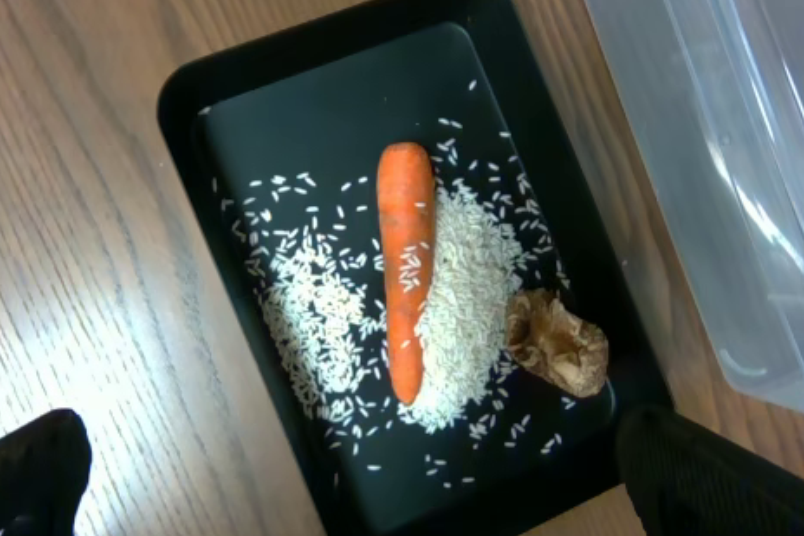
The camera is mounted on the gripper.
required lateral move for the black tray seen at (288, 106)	left
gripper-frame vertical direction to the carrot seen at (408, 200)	down
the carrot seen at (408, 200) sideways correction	2.7 centimeters to the right
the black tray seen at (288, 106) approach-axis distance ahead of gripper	23.7 centimeters
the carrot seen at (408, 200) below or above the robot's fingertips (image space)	above
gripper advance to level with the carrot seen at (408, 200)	19.8 centimeters
